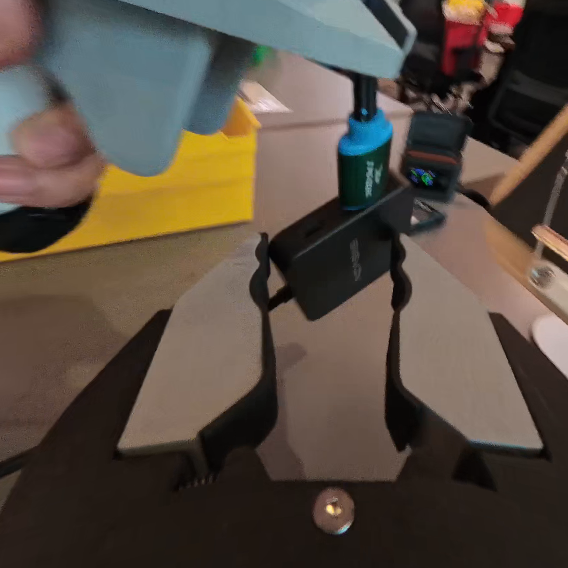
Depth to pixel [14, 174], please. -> Somewhere near 12.5 centimeters.
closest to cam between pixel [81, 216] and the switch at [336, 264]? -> Going with the switch at [336, 264].
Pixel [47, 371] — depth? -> Roughly 25.5 centimeters from the viewpoint.
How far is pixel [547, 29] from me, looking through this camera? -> That's 142.2 centimeters.
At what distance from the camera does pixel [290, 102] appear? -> 69.6 centimeters.
